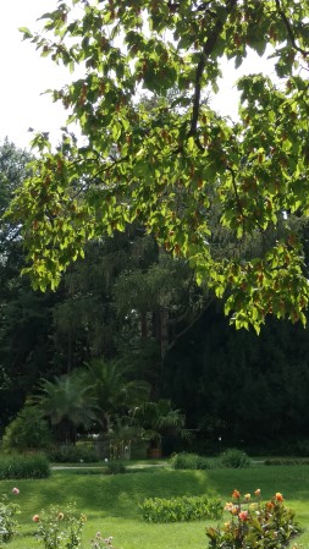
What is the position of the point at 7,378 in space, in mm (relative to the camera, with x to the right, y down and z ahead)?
(-7158, 5044, 44109)

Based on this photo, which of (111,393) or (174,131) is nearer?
(174,131)

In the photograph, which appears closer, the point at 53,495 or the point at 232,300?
the point at 232,300

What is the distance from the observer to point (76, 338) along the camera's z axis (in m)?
37.6

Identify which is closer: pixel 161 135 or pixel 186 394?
pixel 161 135

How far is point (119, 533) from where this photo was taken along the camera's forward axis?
14022 millimetres

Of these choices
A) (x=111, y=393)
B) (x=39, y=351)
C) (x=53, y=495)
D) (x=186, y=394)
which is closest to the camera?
(x=53, y=495)

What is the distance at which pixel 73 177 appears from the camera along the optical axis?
6.41 m

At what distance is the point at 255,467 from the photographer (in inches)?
911

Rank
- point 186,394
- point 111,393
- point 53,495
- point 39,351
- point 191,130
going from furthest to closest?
point 39,351 > point 186,394 > point 111,393 > point 53,495 > point 191,130

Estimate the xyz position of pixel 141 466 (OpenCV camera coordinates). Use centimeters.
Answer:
(-34, 489, 2318)

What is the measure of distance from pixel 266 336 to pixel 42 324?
13249 mm

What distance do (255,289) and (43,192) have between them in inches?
66.7

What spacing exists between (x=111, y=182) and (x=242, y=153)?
1.02 meters

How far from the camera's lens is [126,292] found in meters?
29.1

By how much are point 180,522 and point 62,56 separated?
11096 millimetres

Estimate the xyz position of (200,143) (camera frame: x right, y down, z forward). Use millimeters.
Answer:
(336, -947, 6383)

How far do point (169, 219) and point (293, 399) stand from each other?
25.0 meters

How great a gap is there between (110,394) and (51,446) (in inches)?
89.7

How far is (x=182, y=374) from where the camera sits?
31899mm

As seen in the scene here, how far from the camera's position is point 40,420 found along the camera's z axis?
26.8 metres

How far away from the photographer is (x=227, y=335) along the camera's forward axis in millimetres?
31760

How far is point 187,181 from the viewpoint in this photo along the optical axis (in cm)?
637
